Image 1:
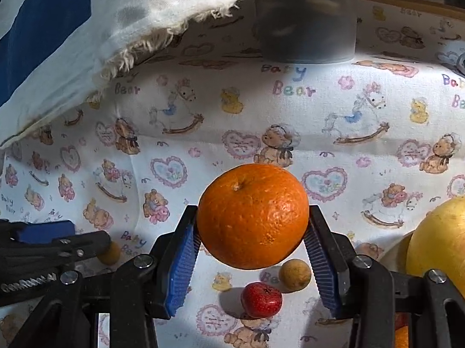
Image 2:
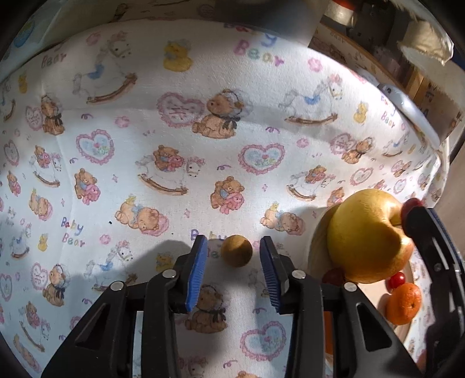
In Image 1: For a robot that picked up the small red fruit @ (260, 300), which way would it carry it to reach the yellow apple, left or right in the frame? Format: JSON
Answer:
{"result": "right"}
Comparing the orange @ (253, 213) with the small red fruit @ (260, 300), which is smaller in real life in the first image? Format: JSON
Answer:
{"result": "small red fruit"}
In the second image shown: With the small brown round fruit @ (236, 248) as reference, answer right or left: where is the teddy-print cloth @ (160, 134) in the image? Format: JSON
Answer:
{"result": "left"}
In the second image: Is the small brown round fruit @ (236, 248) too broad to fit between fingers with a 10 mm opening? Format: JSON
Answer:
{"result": true}
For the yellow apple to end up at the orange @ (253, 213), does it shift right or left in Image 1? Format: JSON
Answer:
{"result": "left"}
